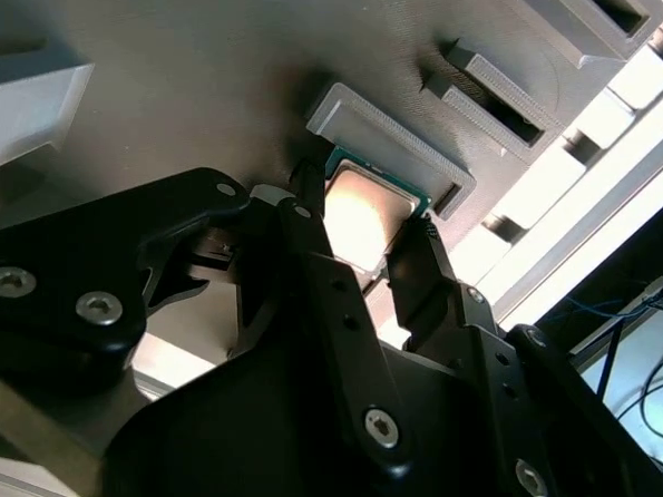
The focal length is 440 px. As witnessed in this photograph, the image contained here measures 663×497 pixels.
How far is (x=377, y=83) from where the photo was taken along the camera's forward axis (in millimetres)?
142

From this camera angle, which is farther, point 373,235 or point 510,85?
point 373,235

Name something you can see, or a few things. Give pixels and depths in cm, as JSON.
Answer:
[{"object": "cpu", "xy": [364, 210], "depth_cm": 14.7}]

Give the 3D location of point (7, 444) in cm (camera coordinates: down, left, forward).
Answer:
(3.0, 5.0, 6.8)

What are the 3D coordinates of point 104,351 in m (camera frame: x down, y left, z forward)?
(0.015, 0.032, 0.062)

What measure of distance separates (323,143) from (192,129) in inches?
1.78

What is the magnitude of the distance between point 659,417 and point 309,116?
5.065 ft

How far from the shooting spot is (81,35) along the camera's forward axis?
135 mm

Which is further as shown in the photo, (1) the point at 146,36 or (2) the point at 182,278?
(1) the point at 146,36

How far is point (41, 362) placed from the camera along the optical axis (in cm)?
6.1

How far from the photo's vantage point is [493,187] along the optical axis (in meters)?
0.158

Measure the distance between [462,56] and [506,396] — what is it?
3.60 inches

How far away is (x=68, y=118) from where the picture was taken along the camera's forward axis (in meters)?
0.147

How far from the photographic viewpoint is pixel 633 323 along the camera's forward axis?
3.537 feet

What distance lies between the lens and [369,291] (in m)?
0.168

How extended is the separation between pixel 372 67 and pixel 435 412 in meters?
0.106

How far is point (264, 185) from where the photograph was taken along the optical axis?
0.151 m

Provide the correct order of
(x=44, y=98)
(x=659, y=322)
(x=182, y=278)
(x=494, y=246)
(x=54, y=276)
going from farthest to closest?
(x=659, y=322)
(x=494, y=246)
(x=44, y=98)
(x=182, y=278)
(x=54, y=276)
